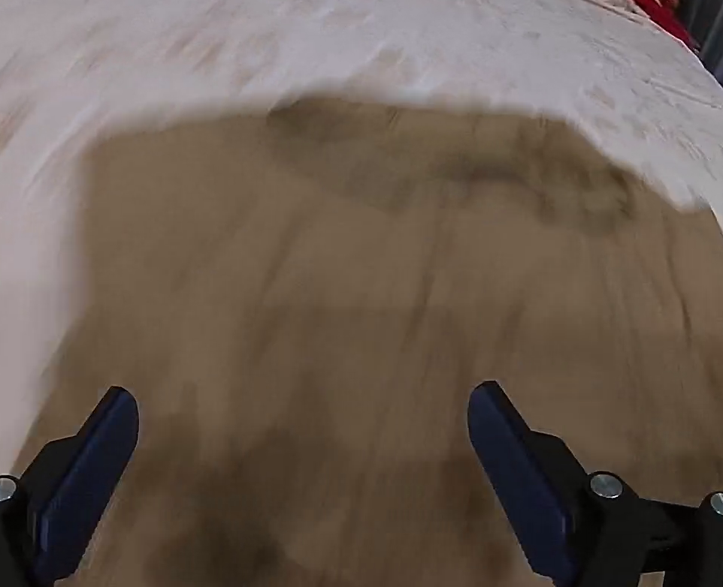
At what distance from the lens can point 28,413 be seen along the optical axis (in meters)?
0.167

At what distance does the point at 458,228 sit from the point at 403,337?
0.081m

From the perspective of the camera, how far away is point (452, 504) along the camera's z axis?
0.173 meters

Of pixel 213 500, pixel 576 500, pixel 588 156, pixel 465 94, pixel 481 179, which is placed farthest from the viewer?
pixel 465 94

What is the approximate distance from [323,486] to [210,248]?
12.3 centimetres

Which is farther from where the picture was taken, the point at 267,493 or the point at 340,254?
the point at 340,254

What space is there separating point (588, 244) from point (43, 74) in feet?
1.502

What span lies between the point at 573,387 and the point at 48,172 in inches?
13.29

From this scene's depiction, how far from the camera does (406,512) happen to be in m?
0.168

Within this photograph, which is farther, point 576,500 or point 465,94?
point 465,94

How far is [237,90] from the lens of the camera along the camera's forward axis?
338mm

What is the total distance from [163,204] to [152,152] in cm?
4.5

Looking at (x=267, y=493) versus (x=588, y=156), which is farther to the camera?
(x=588, y=156)

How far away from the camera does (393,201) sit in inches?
10.22

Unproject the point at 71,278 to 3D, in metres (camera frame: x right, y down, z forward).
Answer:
(-0.152, -0.006, 0.212)

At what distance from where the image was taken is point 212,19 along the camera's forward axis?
1.350 feet

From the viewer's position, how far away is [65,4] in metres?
0.396

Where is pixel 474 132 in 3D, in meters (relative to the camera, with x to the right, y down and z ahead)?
(0.086, -0.117, 0.323)

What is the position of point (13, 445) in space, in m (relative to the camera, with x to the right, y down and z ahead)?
(-0.151, 0.071, 0.156)

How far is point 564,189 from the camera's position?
0.308 meters

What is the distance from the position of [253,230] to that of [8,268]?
0.467ft

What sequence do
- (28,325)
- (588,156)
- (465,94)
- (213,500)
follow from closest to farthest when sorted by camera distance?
(213,500)
(28,325)
(588,156)
(465,94)

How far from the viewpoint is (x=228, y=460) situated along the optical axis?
6.51 inches
